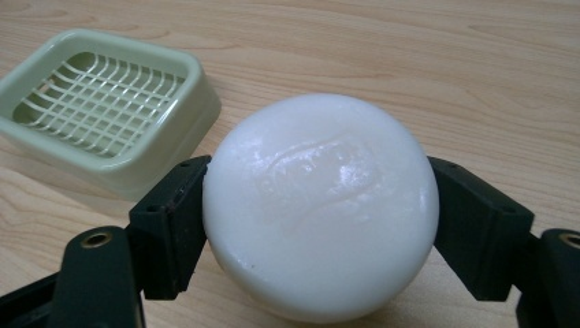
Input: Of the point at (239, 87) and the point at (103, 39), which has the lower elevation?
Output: point at (239, 87)
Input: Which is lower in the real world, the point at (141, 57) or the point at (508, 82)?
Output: point at (508, 82)
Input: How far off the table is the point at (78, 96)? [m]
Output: 0.016
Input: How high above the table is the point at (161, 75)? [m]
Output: 0.019
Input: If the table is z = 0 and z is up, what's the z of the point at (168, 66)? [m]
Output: 0.027
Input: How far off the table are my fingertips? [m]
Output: 0.041
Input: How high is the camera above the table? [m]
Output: 0.143
